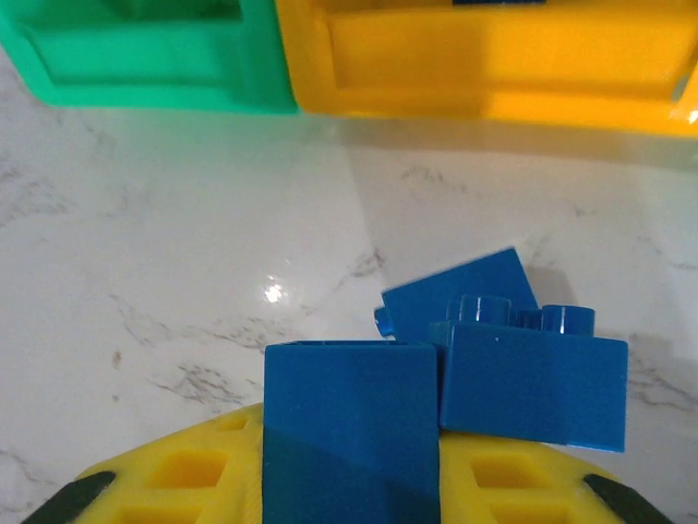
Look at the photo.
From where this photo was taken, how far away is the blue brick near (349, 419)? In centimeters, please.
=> 7.2 cm
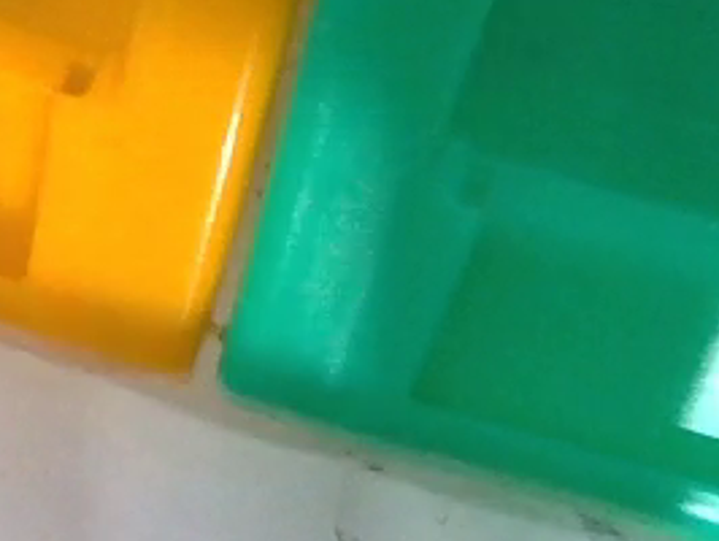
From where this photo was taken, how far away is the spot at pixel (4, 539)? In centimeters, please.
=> 11.4 cm
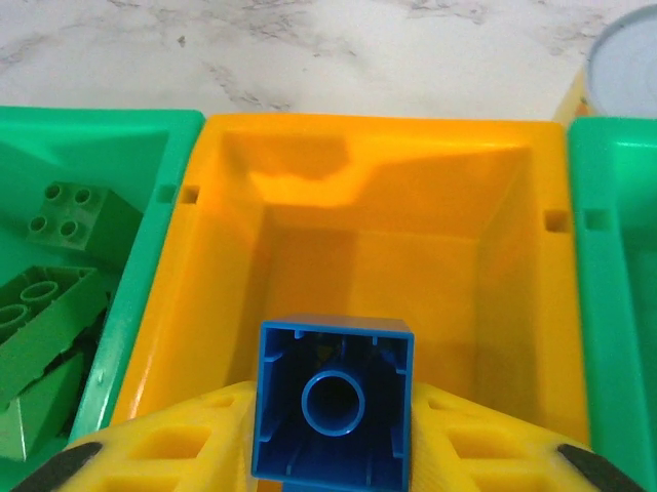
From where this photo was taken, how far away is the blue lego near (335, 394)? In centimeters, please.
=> 10.1 cm
